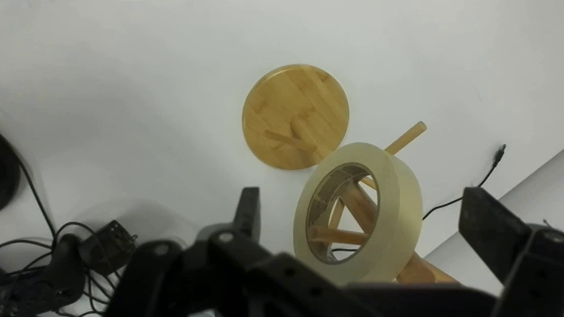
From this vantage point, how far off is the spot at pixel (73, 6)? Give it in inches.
approximately 17.5in
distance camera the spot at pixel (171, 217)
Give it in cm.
approximately 58.7cm
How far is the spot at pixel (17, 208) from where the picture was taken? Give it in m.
approximately 0.530m
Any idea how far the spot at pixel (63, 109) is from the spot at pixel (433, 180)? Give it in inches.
approximately 23.4in
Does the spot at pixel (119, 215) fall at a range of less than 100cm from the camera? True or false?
true
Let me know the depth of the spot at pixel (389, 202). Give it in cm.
approximately 25.5cm
